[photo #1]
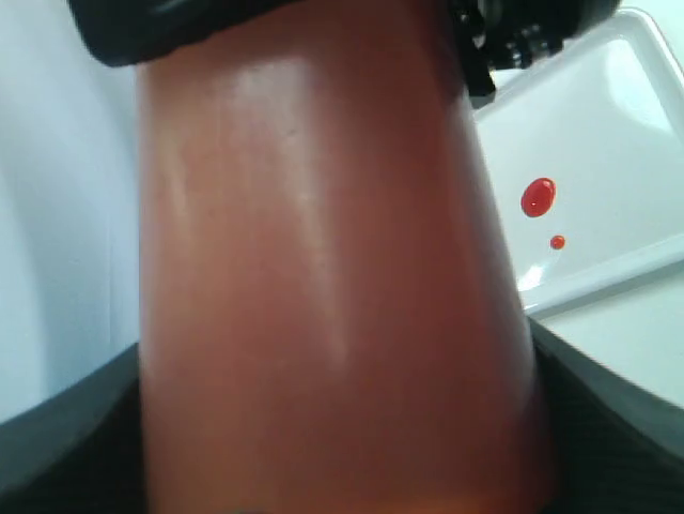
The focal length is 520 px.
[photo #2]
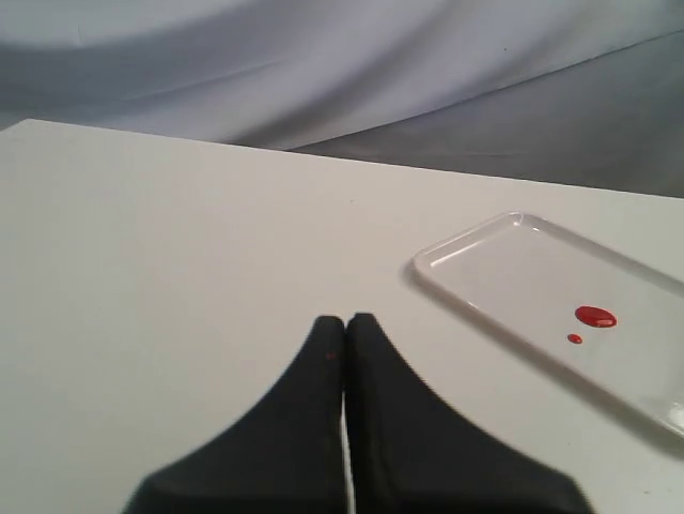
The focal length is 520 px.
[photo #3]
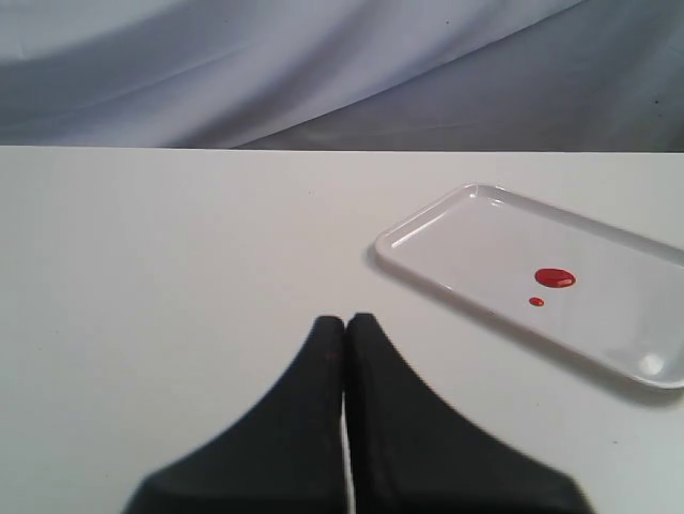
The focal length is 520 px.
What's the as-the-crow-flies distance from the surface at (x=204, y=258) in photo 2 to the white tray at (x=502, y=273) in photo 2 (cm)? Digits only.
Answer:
27.7
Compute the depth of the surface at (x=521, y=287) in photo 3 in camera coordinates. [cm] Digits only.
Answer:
44.2
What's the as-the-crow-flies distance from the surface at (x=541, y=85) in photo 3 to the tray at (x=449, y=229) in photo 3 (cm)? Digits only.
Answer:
77.7
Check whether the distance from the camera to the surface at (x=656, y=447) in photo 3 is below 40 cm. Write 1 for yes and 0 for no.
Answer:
1
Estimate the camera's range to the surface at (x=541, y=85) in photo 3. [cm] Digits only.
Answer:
115.2
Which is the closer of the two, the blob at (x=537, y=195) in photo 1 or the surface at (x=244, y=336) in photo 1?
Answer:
surface at (x=244, y=336) in photo 1
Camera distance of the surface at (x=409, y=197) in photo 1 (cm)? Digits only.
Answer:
8.3
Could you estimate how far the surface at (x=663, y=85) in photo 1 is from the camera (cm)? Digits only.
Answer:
36.5
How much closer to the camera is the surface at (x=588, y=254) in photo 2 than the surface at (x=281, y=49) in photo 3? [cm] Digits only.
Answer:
51.6
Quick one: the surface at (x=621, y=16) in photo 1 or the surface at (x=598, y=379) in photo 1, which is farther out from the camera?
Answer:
surface at (x=621, y=16) in photo 1
